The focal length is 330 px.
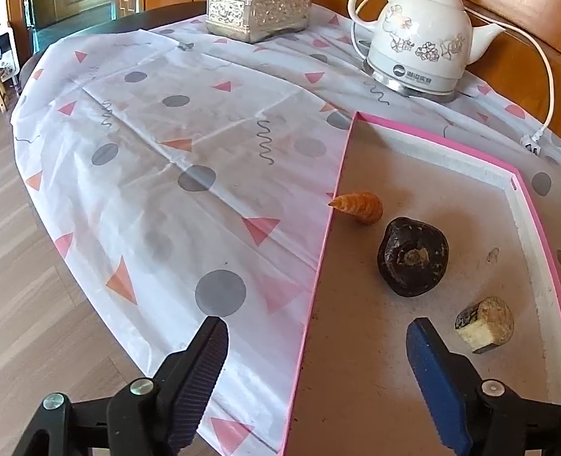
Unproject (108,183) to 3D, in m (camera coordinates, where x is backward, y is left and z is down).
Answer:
(-0.241, 0.143, -0.037)

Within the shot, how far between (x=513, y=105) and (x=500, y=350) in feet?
1.45

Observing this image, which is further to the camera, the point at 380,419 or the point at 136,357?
the point at 136,357

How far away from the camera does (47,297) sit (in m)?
0.70

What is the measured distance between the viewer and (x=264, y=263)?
0.21 m

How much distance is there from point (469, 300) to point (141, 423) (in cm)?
21.7

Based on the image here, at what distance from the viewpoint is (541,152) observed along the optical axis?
1.262 feet

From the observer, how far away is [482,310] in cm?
16.6

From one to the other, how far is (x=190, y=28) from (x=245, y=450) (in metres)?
0.65

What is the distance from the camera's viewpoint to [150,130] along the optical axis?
0.29 meters

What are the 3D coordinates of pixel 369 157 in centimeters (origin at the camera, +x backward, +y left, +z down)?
(-28.8, -8.1, -6.5)

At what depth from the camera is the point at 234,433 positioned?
159 mm

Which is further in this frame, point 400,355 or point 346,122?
point 346,122

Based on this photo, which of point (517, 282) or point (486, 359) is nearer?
point (486, 359)

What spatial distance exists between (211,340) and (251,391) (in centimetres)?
8.5

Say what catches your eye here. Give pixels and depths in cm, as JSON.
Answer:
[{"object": "cut chunk", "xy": [486, 324], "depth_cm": 16.1}, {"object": "dark root", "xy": [413, 257], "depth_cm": 18.8}, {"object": "white electric kettle", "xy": [417, 36], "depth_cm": 35.1}, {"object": "patterned tablecloth", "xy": [192, 163], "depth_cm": 26.2}, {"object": "silver tissue box", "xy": [258, 5], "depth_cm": 43.5}]

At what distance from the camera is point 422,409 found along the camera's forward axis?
149mm

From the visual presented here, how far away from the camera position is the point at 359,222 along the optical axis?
0.766 feet
